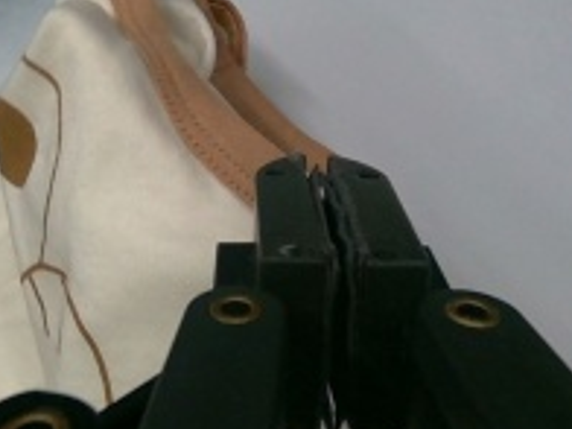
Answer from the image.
* **depth at the spot at column 500, row 18:** 27.2 cm
* **depth at the spot at column 302, row 395:** 7.9 cm
* **depth at the spot at column 325, row 42:** 27.2 cm
* **depth at the spot at column 401, row 65:** 26.1 cm
* **depth at the spot at column 447, row 147:** 23.7 cm
* **depth at the spot at column 445, row 339:** 6.7 cm
* **the spot at column 445, row 339 distance from the spot at column 325, row 42:** 22.2 cm
* **the spot at column 258, row 322 distance from viewpoint:** 6.9 cm
